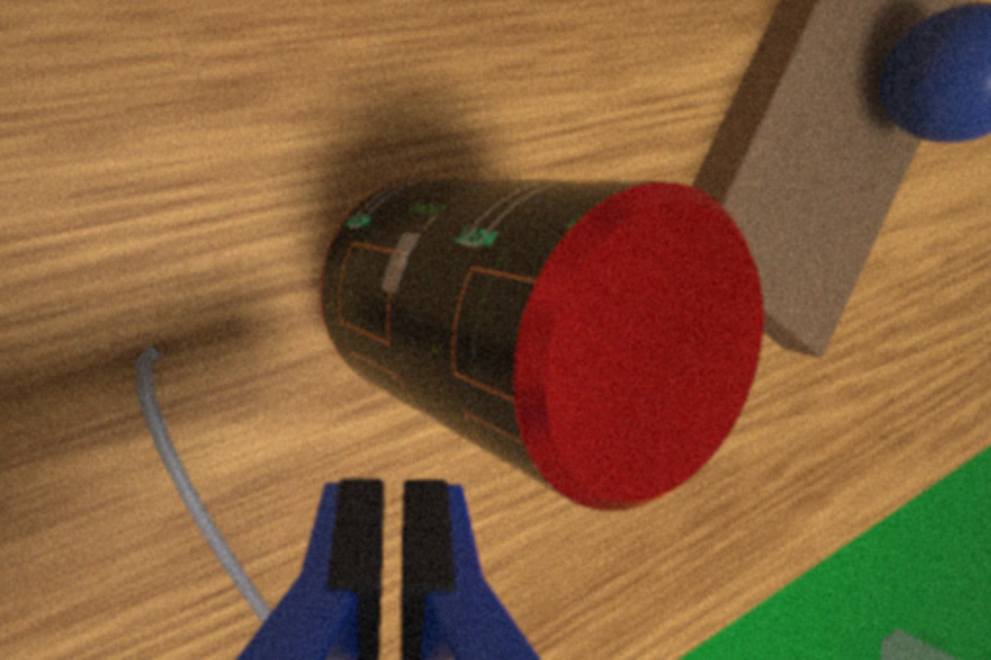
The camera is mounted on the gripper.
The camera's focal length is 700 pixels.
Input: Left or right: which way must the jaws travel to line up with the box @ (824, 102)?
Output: right
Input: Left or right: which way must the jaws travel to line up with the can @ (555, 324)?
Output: right
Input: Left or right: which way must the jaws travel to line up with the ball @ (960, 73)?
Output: right
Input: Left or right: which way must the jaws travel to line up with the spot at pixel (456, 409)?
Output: right
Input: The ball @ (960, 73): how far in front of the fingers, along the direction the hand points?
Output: 187 mm
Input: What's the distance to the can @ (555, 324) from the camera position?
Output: 134 mm
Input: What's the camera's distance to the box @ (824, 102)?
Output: 303 mm
